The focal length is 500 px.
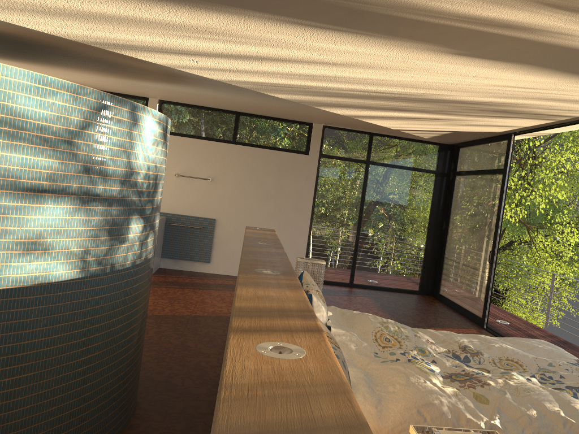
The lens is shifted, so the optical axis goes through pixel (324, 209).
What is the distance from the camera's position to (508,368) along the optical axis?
2.85 meters

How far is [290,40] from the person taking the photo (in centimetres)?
197

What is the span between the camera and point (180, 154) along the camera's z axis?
24.3 ft

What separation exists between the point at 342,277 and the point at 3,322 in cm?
628

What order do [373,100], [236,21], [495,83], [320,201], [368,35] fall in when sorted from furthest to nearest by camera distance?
1. [320,201]
2. [373,100]
3. [495,83]
4. [368,35]
5. [236,21]

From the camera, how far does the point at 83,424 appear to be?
2300 mm

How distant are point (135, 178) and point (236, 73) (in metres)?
0.73

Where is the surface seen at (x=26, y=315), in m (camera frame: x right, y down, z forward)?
(-1.17, 0.42, 1.96)

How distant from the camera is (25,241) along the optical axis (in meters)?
1.92

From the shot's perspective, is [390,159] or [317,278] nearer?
[317,278]

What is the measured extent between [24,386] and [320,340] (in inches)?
51.5

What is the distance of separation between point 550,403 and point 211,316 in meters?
3.66

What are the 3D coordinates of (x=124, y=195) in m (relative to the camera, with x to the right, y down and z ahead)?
(-0.94, -0.06, 2.36)

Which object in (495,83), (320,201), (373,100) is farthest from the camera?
(320,201)

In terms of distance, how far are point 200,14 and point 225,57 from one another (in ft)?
1.89

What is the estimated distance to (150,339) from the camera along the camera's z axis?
4.22m

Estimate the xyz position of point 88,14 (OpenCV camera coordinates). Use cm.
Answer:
(-77, -64, 163)

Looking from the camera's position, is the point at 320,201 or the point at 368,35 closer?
the point at 368,35

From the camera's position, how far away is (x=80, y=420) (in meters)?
2.28

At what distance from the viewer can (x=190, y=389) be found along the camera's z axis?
3.35 metres

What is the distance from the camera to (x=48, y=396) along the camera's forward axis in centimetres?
210

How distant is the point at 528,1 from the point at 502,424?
1618 mm

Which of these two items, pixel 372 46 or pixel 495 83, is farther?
pixel 495 83
